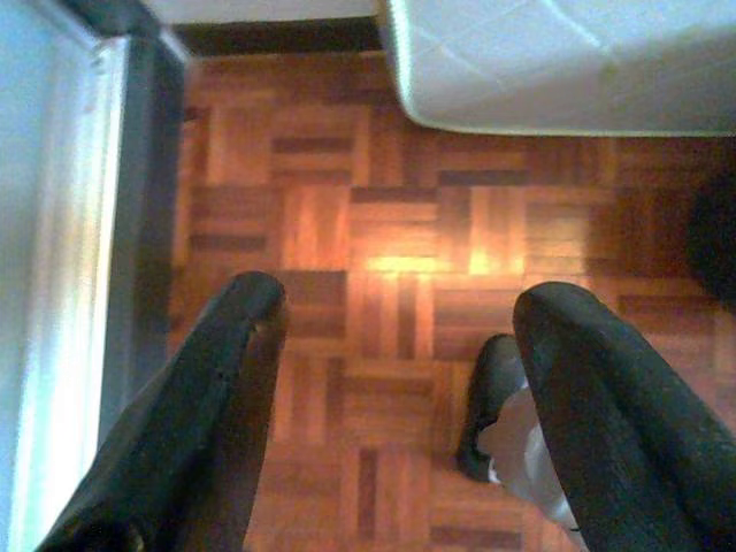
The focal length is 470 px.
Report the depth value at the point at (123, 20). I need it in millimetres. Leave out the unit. 579
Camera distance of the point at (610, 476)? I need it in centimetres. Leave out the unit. 6.8
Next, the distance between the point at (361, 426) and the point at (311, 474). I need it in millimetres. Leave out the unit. 94
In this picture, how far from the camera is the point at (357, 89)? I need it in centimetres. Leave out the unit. 66.7
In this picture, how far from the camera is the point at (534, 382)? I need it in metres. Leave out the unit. 0.096
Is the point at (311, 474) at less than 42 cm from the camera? No
